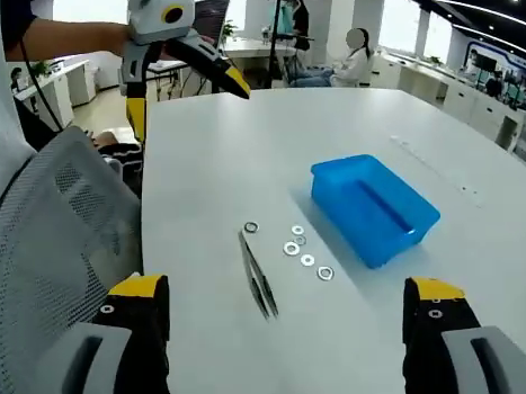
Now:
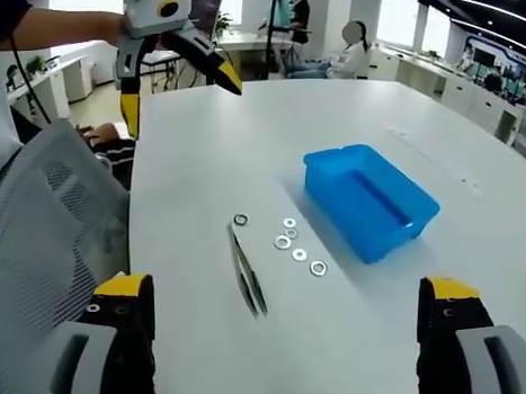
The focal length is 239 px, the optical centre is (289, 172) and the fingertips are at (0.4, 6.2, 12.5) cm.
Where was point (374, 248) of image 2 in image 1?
[378, 254]
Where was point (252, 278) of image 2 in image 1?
[264, 282]
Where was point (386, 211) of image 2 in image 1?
[390, 218]
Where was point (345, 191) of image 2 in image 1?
[350, 200]
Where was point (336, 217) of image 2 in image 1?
[342, 225]
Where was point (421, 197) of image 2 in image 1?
[423, 205]
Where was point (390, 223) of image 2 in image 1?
[393, 230]
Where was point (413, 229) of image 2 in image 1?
[415, 235]
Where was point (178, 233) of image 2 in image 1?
[190, 238]
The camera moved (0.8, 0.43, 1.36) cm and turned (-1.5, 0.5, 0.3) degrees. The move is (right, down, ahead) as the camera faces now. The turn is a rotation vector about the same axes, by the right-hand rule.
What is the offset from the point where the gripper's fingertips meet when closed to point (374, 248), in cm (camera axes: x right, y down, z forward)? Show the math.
In image 1: (378, 254)
Lens distortion: too large to triangulate
Depth ≈ 23.3 cm
Right of the camera ≈ 9.0 cm
Down from the camera ≈ 8.0 cm
Offset = (right, down, depth) - fingertips = (9.0, 8.0, 23.3) - (0.4, 6.2, 12.5) = (8.6, 1.8, 10.8) cm
Between the fingers? no
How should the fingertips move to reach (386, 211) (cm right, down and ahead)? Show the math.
In image 1: (390, 218)
Lens distortion: small
Corrected for the turn = (390, 218) rotated by (1.5, -0.5, -0.3) degrees = (387, 211)
Disparity in x = 387 - 386 = 1 px, too small to triangulate
Depth ≈ 32.6 cm
Right of the camera ≈ 14.2 cm
Down from the camera ≈ 5.6 cm
Offset = (right, down, depth) - fingertips = (14.2, 5.6, 32.6) - (0.4, 6.2, 12.5) = (13.8, -0.6, 20.1) cm
Between the fingers? no
